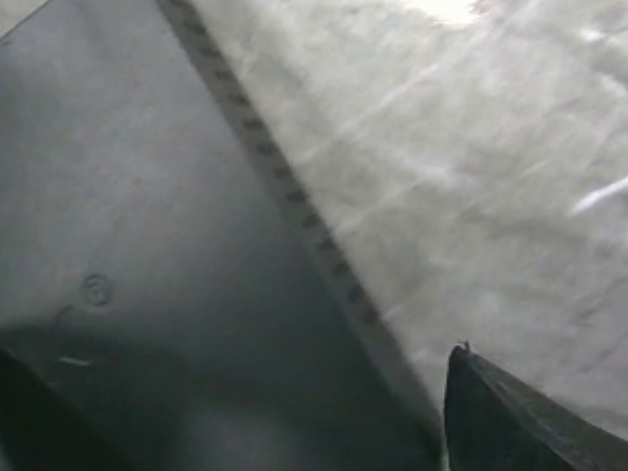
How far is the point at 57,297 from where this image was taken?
5.64 inches

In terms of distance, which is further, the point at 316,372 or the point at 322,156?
the point at 322,156

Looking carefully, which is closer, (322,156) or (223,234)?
(223,234)

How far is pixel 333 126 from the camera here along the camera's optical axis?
0.518ft

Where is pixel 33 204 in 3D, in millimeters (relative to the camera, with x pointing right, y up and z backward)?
(-48, 5, -142)

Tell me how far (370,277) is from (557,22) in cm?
5.5

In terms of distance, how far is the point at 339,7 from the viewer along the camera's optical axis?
0.155m

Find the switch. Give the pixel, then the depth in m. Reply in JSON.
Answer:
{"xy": [74, 359], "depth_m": 0.144}

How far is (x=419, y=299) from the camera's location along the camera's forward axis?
15.9cm

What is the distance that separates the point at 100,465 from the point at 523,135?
0.309 ft

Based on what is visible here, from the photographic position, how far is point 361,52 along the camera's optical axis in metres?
0.156

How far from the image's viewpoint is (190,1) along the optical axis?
0.157 m

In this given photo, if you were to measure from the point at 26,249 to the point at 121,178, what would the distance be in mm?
22

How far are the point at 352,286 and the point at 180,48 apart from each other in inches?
2.02

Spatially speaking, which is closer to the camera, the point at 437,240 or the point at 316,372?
the point at 316,372

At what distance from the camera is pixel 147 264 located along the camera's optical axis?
0.459 feet

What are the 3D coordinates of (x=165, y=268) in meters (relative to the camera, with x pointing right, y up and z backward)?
(-0.025, -0.006, -0.139)

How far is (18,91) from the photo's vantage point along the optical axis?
0.141 meters
